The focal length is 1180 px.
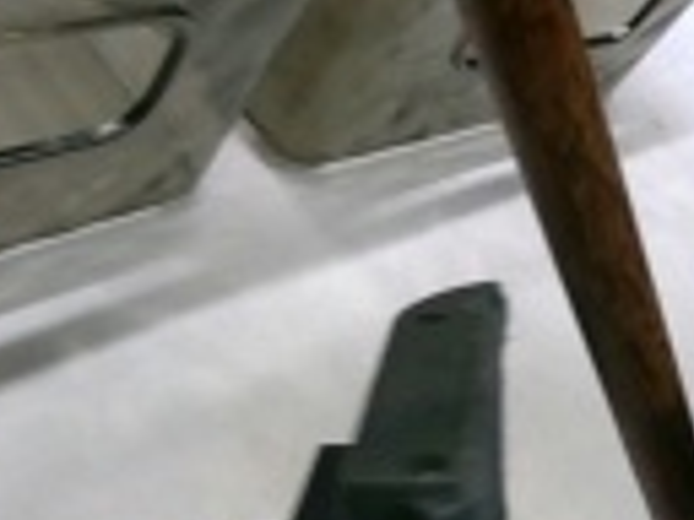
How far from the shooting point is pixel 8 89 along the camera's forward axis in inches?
10.08

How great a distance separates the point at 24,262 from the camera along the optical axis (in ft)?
0.766

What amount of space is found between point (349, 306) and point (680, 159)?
159mm

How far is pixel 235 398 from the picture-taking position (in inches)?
9.26

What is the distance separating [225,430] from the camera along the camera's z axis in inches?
9.04

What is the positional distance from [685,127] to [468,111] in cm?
11.3

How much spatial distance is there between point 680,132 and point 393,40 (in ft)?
0.542

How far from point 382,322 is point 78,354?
0.069 metres

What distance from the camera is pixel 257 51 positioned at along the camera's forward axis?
226mm

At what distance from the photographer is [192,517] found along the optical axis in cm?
21.4

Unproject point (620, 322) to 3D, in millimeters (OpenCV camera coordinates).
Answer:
(21, 5, 88)

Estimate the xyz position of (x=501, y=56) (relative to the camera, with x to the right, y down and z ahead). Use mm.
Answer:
(10, -13, 76)

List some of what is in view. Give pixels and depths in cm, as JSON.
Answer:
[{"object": "thin brown wooden stick", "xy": [550, 111], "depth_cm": 7.8}]

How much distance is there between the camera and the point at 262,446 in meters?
0.231

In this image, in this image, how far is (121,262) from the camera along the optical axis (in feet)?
0.800
